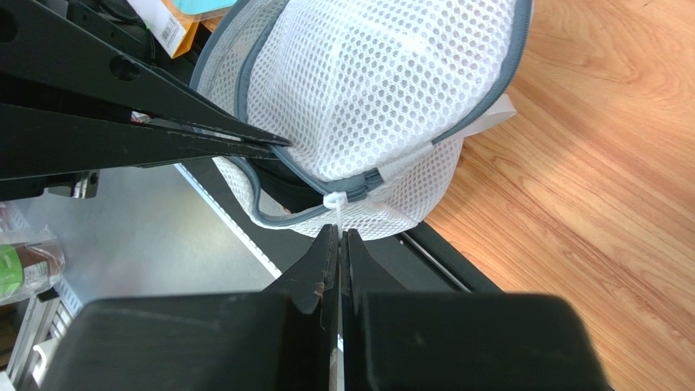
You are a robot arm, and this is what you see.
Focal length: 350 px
Q1. distance camera the spot at [612, 228]
A1. 236mm or so.

Q2. How far would I have to move to get from the spot at [646, 281] to the spot at [612, 228] in a straight line?
A2. That's roughly 40mm.

Q3. Along the viewing direction, how far away is the spot at [399, 123]?
A3. Approximately 145mm.

Q4. What's the range from the camera to the spot at [181, 131]?
A4. Maybe 137mm.

Q5. Verify: the spot at [372, 274] has smaller depth from the camera than the spot at [646, 281]. Write 1 for yes and 0 for no.
A5. 1

Q6. Estimate the extra distance from the camera to the spot at [519, 246] compared with the spot at [412, 101].
A6. Roughly 122mm farther from the camera.

